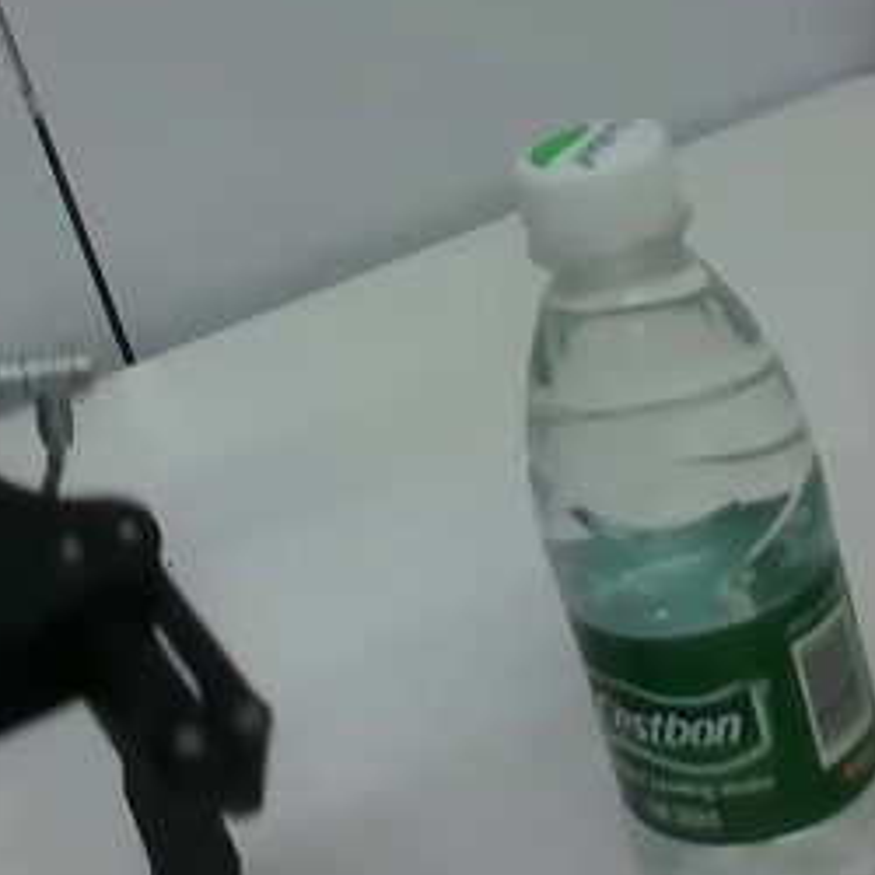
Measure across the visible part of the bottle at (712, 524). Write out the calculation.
Real size ~ 5.8 cm
Edge pixels: (552, 570), (828, 491)
Size in the image = sqrt((828 - 552)**2 + (570 - 491)**2) = 287 px
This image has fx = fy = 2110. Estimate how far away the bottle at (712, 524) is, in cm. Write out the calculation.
Depth = focal length * real size / size in the image = 2110 * 5.8 / 287 = 42.6 cm
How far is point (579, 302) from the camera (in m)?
0.416
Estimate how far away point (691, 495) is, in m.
0.417
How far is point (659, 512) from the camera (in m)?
0.418
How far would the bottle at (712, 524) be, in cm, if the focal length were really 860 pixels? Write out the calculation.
Depth = focal length * real size / size in the image = 860 * 5.8 / 287 = 17.4 cm
